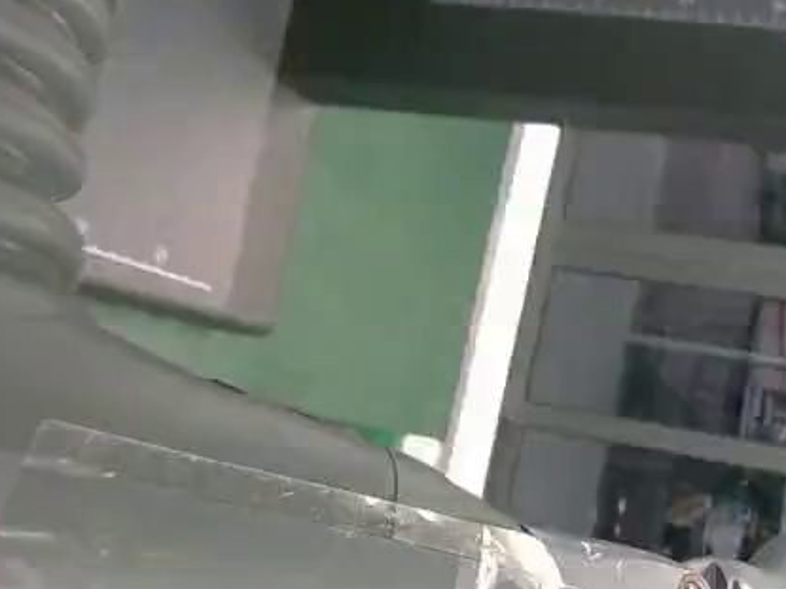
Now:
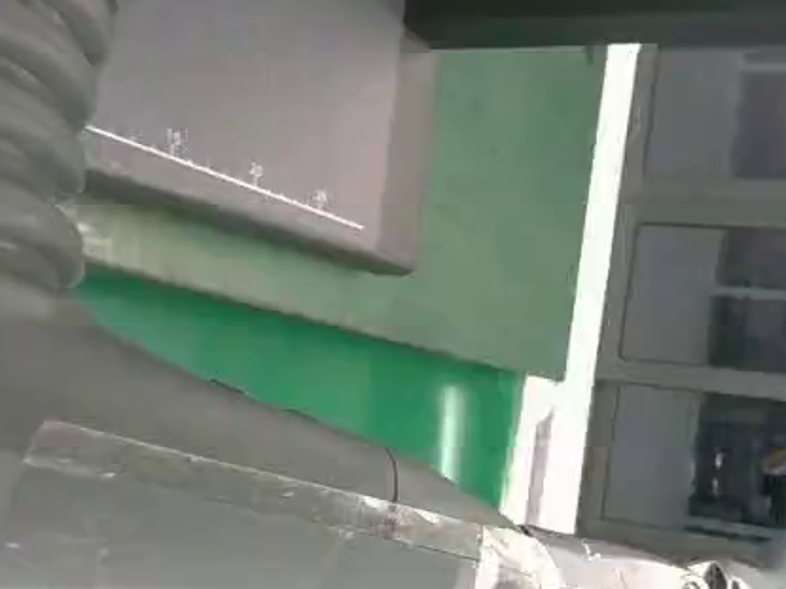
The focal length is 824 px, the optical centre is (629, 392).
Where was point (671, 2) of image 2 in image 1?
[555, 88]
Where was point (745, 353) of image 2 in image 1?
[655, 399]
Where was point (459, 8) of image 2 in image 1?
[338, 66]
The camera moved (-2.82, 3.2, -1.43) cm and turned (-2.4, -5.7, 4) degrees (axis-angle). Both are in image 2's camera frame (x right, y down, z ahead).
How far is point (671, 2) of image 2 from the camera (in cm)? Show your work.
Match in image 1: (555, 88)
Lens distortion: small
Without the rotation = (555, 88) rotated by (2.4, 5.7, -4) degrees = (614, 53)
Parallax in x = 614 - 671 = -57 px
Pixels from centre = 614 - 629 = -15 px
Depth = (focal length × move right - pixels from centre × move ahead) / parallax = (824 × (-2.82) - (-15) × (-1.43)) / (-57) = (-2323.68 - 21.45) / (-57) = -2345.13 / (-57) = 41.1 cm
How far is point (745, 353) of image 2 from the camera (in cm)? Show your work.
Match in image 1: (655, 399)
Lens distortion: small
Without the rotation = (655, 399) rotated by (2.4, 5.7, -4) degrees = (737, 360)
Parallax in x = 737 - 745 = -8 px, too small to triangulate
Estimated depth ≈ 225.4 cm
